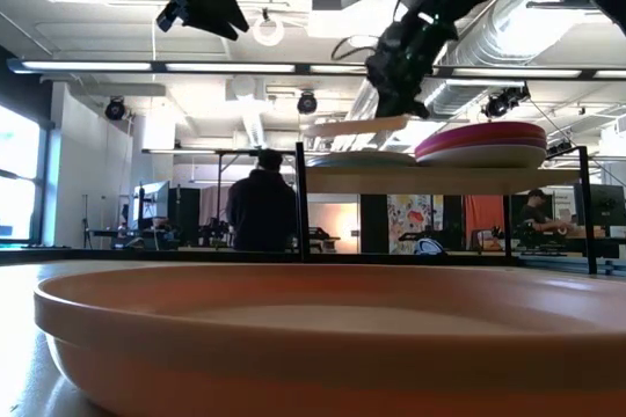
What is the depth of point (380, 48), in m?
0.770
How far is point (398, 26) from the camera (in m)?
0.744
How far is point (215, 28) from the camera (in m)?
0.546
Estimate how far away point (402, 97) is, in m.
0.681
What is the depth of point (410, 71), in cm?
67.9
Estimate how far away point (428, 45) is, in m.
0.676
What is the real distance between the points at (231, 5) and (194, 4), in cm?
5.8
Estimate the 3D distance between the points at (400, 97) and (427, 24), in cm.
14.1
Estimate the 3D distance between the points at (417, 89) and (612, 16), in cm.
28.2
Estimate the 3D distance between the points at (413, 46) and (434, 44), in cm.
3.6
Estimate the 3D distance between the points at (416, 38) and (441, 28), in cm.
4.2
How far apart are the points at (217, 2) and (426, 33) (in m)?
0.391
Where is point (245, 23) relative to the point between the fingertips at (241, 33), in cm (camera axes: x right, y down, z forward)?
0.7, -0.5, -1.7
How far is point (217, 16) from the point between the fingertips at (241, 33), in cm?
4.1
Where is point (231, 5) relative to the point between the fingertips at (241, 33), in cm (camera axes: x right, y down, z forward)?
-1.0, -2.0, -3.9
